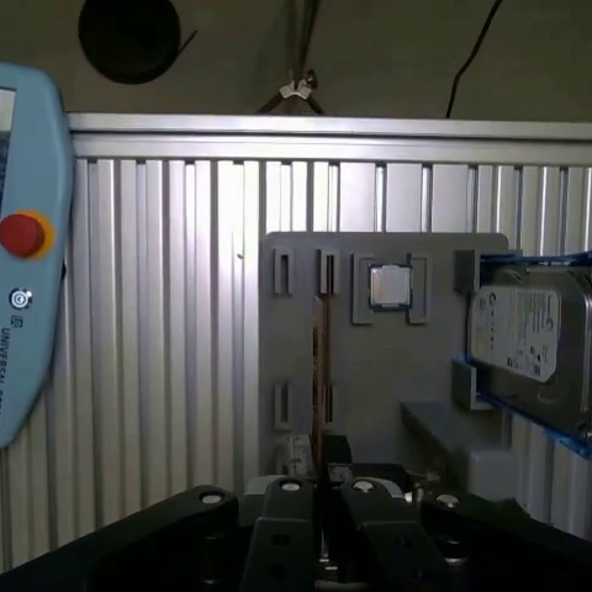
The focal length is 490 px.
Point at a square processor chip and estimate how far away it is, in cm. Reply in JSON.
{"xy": [387, 287], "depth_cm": 39.5}
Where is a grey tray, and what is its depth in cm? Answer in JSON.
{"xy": [397, 371], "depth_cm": 41.2}
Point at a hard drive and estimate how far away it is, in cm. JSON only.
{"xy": [533, 347], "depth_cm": 31.6}
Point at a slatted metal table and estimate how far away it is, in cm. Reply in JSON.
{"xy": [164, 310], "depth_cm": 40.7}
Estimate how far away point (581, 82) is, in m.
1.248
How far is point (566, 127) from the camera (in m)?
0.407
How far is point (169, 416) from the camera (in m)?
0.415
